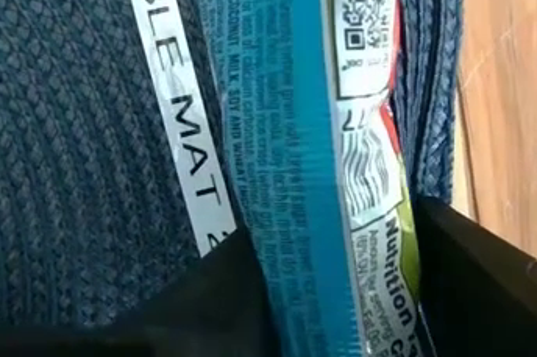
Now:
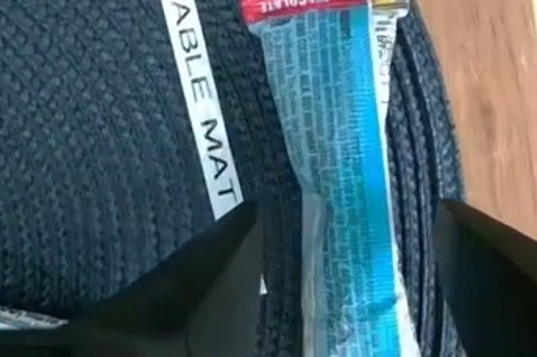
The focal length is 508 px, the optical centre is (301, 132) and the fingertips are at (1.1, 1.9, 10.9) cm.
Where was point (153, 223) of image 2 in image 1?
[109, 231]
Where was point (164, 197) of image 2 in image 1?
[122, 197]
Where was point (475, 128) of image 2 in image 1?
out of view
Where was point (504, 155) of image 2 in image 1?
out of view
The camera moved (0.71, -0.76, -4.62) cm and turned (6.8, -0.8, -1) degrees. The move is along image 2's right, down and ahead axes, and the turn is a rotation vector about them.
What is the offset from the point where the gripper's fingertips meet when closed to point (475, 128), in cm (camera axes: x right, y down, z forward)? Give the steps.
Match in image 1: out of view, so can't triangulate
Depth: about 14.7 cm
Right of the camera = (x - centre x) * depth / focal length = (475 - 301) * 14.7 / 508 = 5.0 cm
Down from the camera = (y - centre y) * depth / focal length = (128 - 132) * 14.7 / 508 = -0.1 cm
Offset = (right, down, depth) - fingertips = (5.0, -0.1, 14.7) - (1.1, 1.9, 10.9) = (3.9, -2.0, 3.8) cm
Between the fingers? no
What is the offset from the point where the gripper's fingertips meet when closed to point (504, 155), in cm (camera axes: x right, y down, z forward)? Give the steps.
Match in image 1: out of view, so can't triangulate
Depth: about 14.7 cm
Right of the camera = (x - centre x) * depth / focal length = (504 - 301) * 14.7 / 508 = 5.9 cm
Down from the camera = (y - centre y) * depth / focal length = (155 - 132) * 14.7 / 508 = 0.7 cm
Offset = (right, down, depth) - fingertips = (5.9, 0.7, 14.7) - (1.1, 1.9, 10.9) = (4.8, -1.2, 3.8) cm
Between the fingers? no
